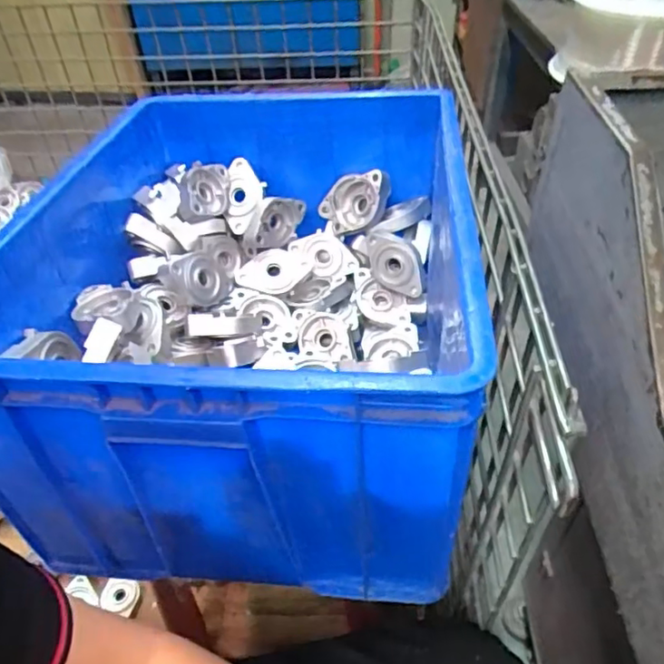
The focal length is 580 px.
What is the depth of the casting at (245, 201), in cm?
76.2
